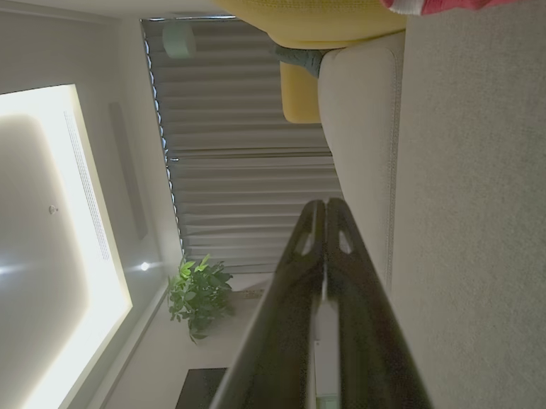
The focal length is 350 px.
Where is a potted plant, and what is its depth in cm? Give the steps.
Location: (197, 287)
Opposite edges: (171, 316), (225, 272)
Apparent span = sqrt((225 - 171)^2 + (316 - 272)^2) = 70 px
Real span: about 68.2 cm
Distance = focal length * real span / apparent span = 350 * 68.2 / 70 = 341.0 cm
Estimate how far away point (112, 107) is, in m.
3.451
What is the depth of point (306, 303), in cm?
7.1
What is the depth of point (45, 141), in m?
2.502
